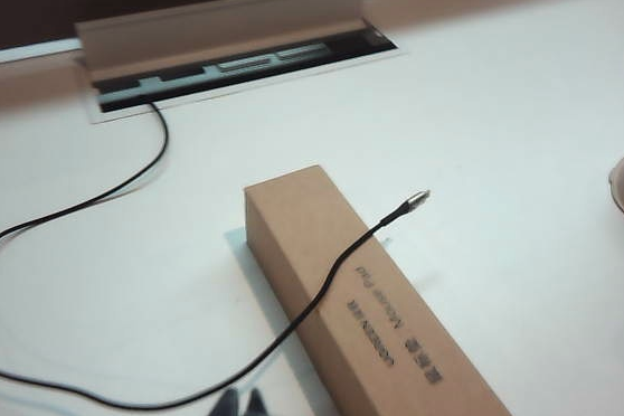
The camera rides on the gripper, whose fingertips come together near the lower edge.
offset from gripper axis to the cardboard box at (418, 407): 75 millimeters to the right, 147 millimeters down
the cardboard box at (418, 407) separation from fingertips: 205 millimeters
